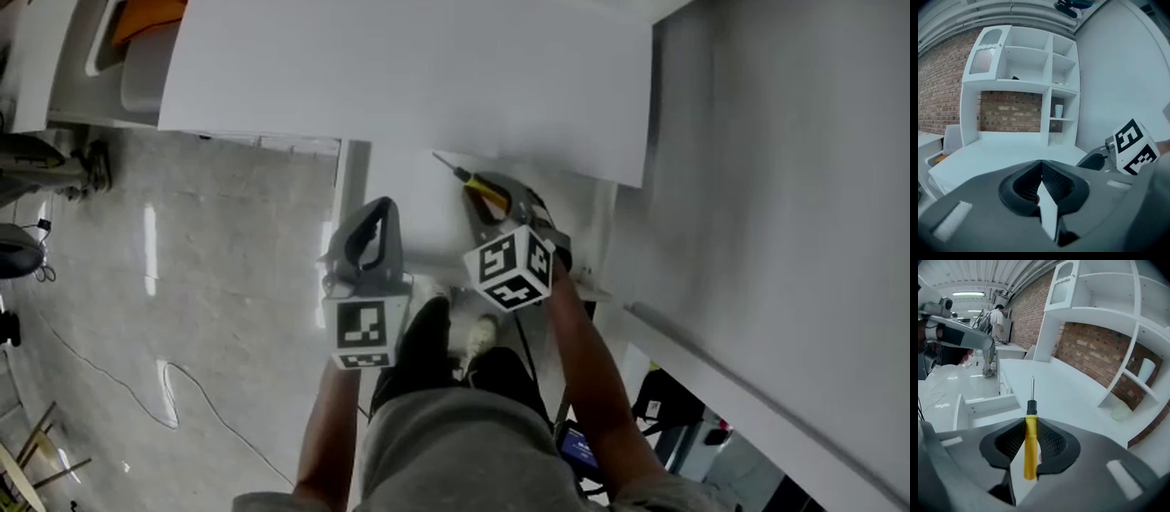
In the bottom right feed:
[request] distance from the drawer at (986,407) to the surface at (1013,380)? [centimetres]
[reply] 20.1 centimetres.
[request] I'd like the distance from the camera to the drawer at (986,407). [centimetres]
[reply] 29.0 centimetres.
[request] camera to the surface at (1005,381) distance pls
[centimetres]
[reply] 48.1 centimetres.
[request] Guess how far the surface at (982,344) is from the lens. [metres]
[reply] 0.079 metres.
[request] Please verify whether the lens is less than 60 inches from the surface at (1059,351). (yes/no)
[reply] Yes.
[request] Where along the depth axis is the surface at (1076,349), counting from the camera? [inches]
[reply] 27.9 inches.
